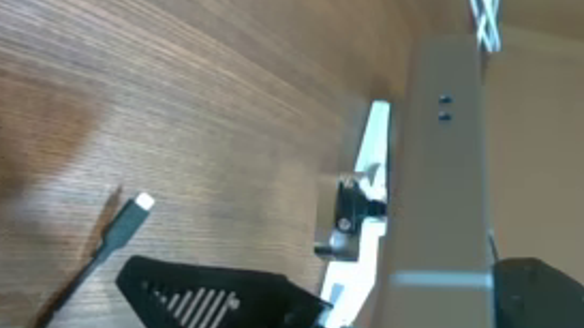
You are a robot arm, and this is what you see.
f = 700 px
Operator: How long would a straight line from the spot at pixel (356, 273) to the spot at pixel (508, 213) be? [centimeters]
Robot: Roughly 41.0 centimetres.
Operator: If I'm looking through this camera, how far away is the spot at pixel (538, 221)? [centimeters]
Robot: Roughly 94.6 centimetres.
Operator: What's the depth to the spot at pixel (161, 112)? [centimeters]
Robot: Roughly 38.6 centimetres.
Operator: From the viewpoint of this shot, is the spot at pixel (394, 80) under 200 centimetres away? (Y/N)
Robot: Y.
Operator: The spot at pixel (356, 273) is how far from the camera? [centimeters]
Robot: Roughly 64.3 centimetres.
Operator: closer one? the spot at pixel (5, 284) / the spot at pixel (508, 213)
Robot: The spot at pixel (5, 284).
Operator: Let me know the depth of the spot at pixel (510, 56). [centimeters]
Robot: Roughly 99.8 centimetres.
